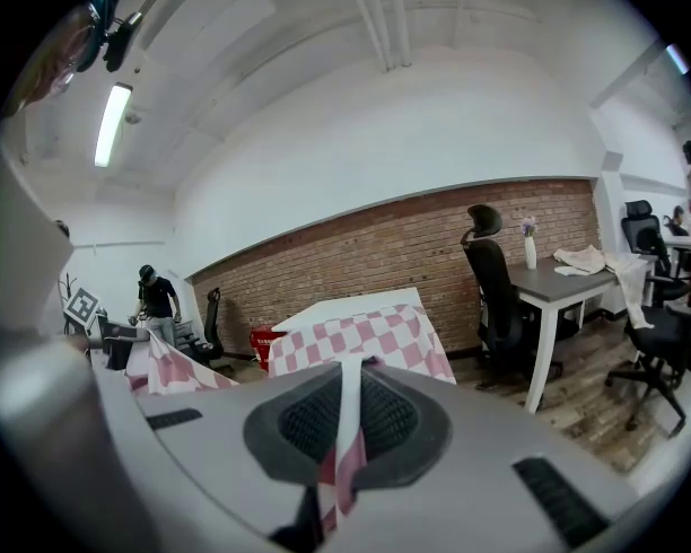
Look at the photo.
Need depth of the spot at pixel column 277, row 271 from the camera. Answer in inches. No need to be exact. 70 inches
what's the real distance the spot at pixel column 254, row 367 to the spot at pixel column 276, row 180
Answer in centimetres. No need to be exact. 225 centimetres
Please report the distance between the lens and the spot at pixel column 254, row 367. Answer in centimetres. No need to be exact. 197 centimetres
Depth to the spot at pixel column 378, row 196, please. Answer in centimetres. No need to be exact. 122 centimetres
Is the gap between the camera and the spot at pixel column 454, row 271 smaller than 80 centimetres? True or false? False
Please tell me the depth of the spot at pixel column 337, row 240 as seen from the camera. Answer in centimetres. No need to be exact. 151 centimetres
